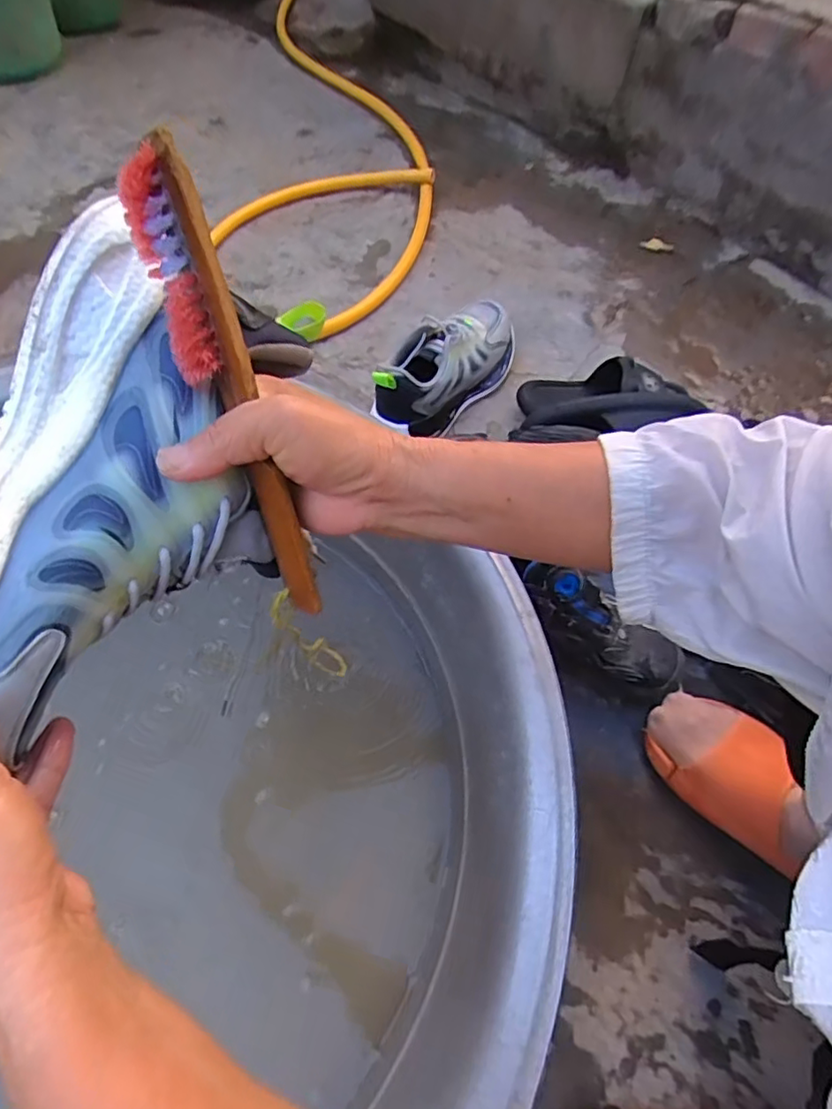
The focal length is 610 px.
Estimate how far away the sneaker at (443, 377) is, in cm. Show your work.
Edges: (386, 426), (504, 308)
Real size across the line of sight ≈ 22.7 cm
Size in the image = √((504 - 386)² + (426 - 308)²) = 167 px
Distance from the camera = focal length × real size / size in the image = 610 × 22.7 / 167 = 82.9 cm
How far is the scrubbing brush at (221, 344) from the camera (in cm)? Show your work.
Edges: (141, 140), (300, 610)
Real size across the line of sight ≈ 22.0 cm
Size in the image = √((300 - 141)² + (610 - 140)²) = 496 px
Distance from the camera = focal length × real size / size in the image = 610 × 22.0 / 496 = 27.1 cm
